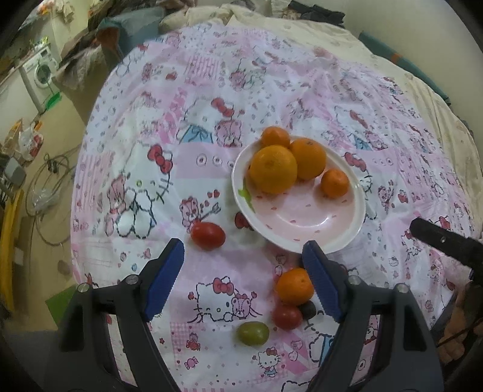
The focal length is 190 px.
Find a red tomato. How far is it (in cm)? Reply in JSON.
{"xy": [208, 236], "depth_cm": 19.3}
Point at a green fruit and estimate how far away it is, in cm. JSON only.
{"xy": [252, 332], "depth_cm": 14.6}
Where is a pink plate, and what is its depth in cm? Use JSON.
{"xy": [314, 222], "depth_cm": 23.9}
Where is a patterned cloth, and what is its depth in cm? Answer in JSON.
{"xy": [211, 90], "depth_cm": 34.9}
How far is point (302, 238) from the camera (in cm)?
22.0
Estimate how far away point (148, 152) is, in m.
0.23
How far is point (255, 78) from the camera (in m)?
0.38
